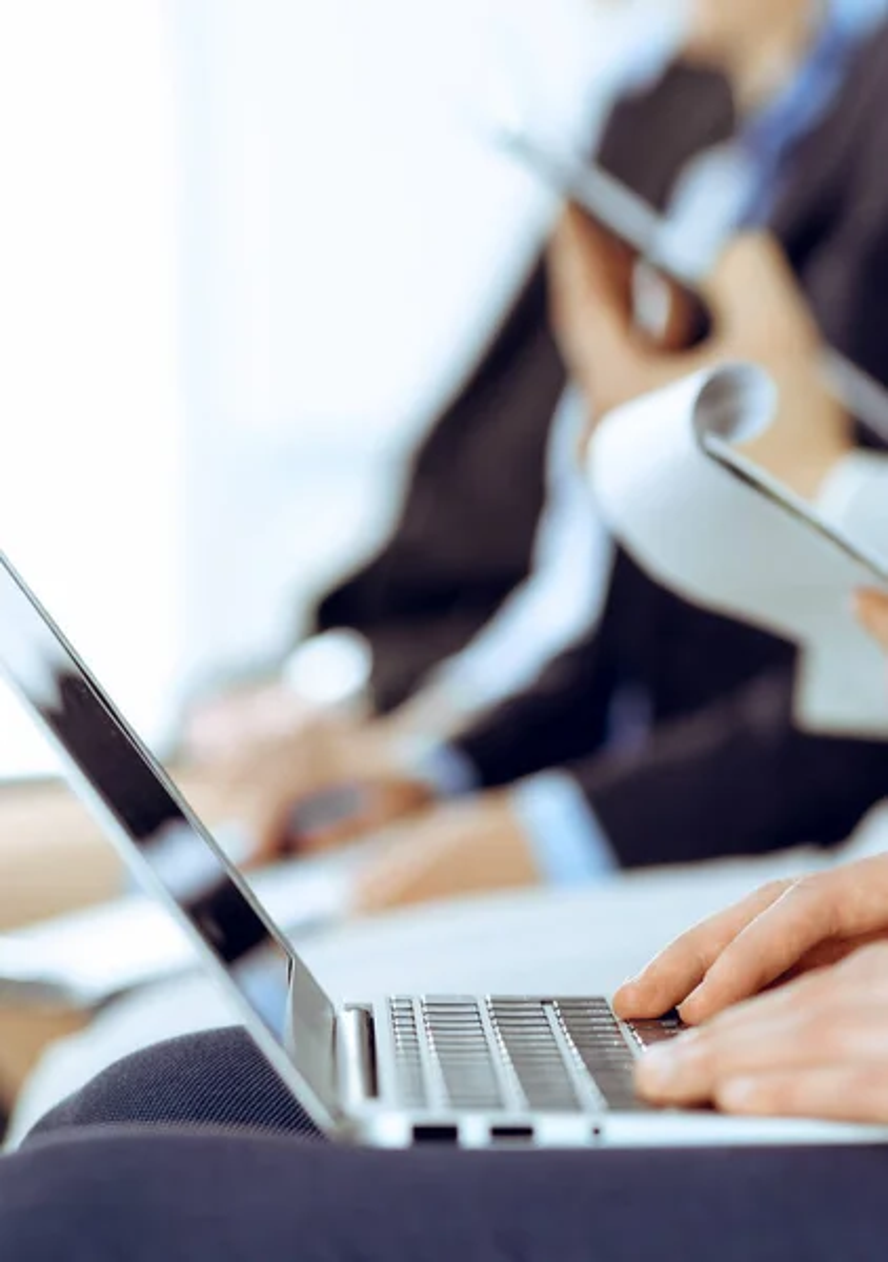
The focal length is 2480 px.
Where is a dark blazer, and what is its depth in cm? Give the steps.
Location: (499, 434)
Endpoints: (373, 686), (689, 74)
Size in the image = √((689 - 373)² + (686 - 74)²) = 689 px
Physical size ≈ 57.4 cm
Distance = focal length · physical size / size in the image = 2480 · 57.4 / 689 = 206.6 cm
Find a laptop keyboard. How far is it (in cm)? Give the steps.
Location: (518, 1054)
Endpoints: (396, 1052), (676, 1033)
Size in the image = √((676 - 396)² + (1052 - 1033)²) = 281 px
Physical size ≈ 10.2 cm
Distance = focal length · physical size / size in the image = 2480 · 10.2 / 281 = 90.0 cm
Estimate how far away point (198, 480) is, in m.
2.760
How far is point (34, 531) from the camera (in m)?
2.638
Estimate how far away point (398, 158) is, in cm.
268.7
